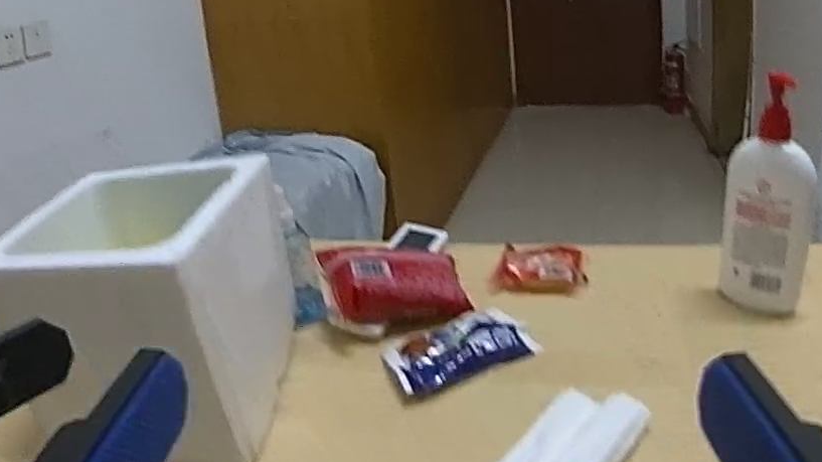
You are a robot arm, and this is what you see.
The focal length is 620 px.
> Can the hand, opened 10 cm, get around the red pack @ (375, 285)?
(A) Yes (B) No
A
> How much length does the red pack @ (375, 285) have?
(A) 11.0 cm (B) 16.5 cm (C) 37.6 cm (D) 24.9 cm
A
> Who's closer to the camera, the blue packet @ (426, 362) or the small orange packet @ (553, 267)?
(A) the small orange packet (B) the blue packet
B
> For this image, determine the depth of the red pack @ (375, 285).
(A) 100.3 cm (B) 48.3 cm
B
